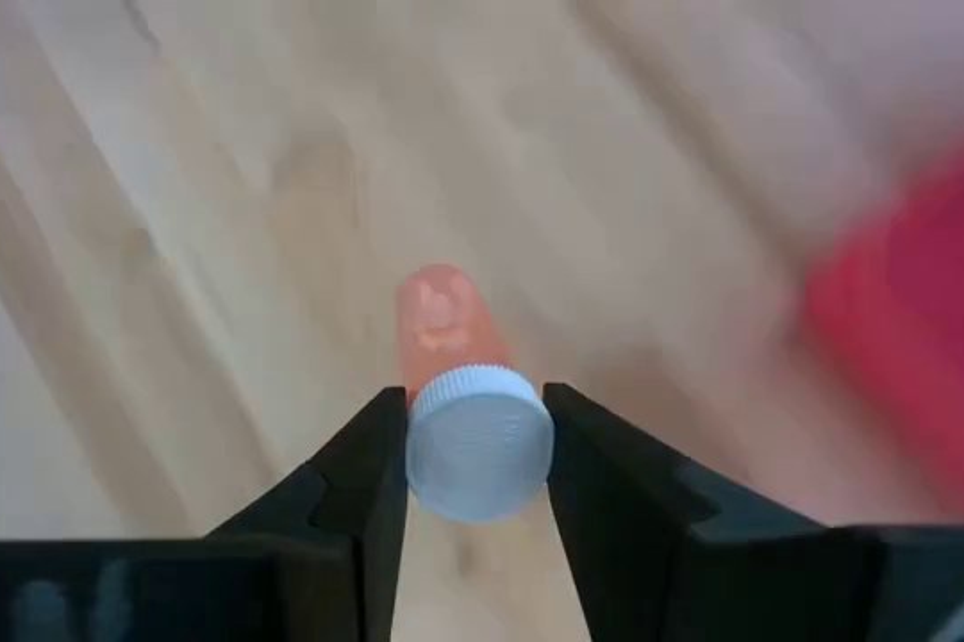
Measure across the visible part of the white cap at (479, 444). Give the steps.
Real size ≈ 2.7 cm
Opposite edges: (479, 366), (479, 521)
Size in pixels = 521 - 366 = 155 px
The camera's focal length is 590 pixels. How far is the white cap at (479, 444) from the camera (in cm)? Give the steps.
Depth = focal length * real size / size in pixels = 590 * 2.7 / 155 = 10.3 cm
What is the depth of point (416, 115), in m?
0.207
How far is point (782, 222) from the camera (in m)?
0.173
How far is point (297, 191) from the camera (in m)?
0.218
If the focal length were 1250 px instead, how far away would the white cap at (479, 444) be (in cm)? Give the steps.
Depth = focal length * real size / size in pixels = 1250 * 2.7 / 155 = 21.8 cm
